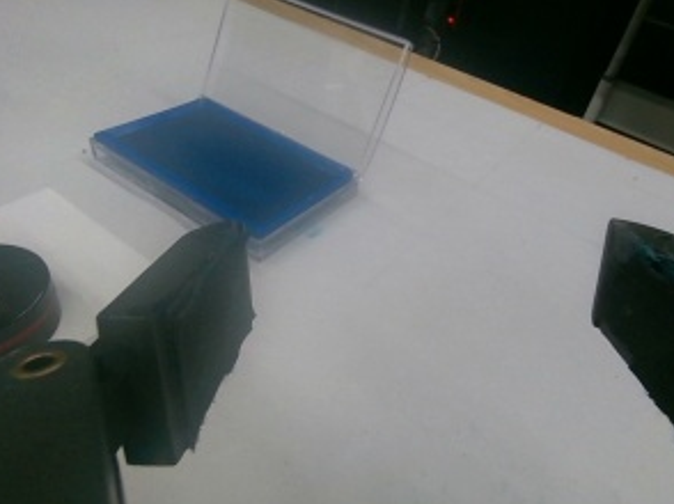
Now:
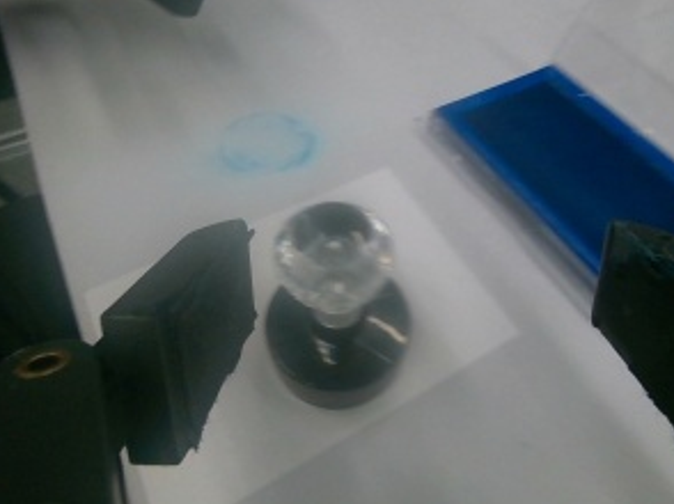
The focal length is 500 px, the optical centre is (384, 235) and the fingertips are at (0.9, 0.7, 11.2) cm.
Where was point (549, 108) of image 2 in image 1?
[204, 128]
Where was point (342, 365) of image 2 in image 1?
out of view
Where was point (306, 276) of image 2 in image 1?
out of view
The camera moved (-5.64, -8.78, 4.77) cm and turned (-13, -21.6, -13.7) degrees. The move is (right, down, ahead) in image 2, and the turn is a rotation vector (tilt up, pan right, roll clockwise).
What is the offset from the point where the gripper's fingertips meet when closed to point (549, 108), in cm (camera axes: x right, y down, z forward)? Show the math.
In image 1: (204, 128)
Lens distortion: small
Without the rotation = (204, 128) rotated by (13, 21.6, 13.7) degrees = (437, -9)
Parallax in y = -9 - 108 = -117 px
Pixels from centre = -9 - 235 = -244 px
Depth = (focal length * move down - pixels from centre * move ahead) / parallax = (500 * (-8.78) - (-244) * 4.77) / (-117) = (-4390 - (-1163.88)) / (-117) = -3226.12 / (-117) = 27.6 cm
Right of the camera = (x - centre x) * depth / focal length = (549 - 384) * 27.6 / 500 = 9.1 cm
Down from the camera = (y - centre y) * depth / focal length = (108 - 235) * 27.6 / 500 = -7.0 cm
Offset = (right, down, depth) - fingertips = (9.1, -7.0, 27.6) - (0.9, 0.7, 11.2) = (8.2, -7.7, 16.4) cm
Between the fingers? no
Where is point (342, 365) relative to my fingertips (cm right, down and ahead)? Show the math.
In image 1: out of view, so can't triangulate
Depth by eye ~ 17.3 cm
Right of the camera = (x - centre x) * depth / focal length = (342 - 384) * 17.3 / 500 = -1.5 cm
Down from the camera = (y - centre y) * depth / focal length = (365 - 235) * 17.3 / 500 = 4.5 cm
Offset = (right, down, depth) - fingertips = (-1.5, 4.5, 17.3) - (0.9, 0.7, 11.2) = (-2.4, 3.8, 6.1) cm
Between the fingers? no
